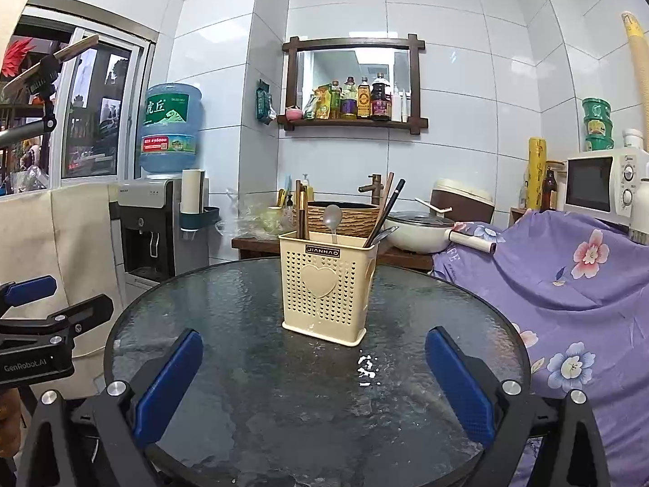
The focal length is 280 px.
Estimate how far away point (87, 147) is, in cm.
87.7
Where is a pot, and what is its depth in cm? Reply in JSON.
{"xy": [422, 232], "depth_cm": 93.4}
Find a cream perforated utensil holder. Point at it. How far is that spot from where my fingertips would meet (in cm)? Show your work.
Where the fingertips would meet: pixel (314, 325), depth ≈ 12.9 cm
Cream perforated utensil holder: pixel (326, 277), depth ≈ 39.9 cm
Ahead = object depth - fingertip depth = 39.9 - 12.9 = 27.0 cm
Right of the fingertips ≈ 1.9 cm
Down from the fingertips ≈ 0.6 cm
Straight-line distance = √(ahead² + right² + down²) = √(27.0² + 1.9² + 0.6²) = 27.1 cm
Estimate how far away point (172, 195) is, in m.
0.95
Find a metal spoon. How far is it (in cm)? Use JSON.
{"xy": [331, 214], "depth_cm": 46.0}
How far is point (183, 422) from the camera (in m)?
0.23
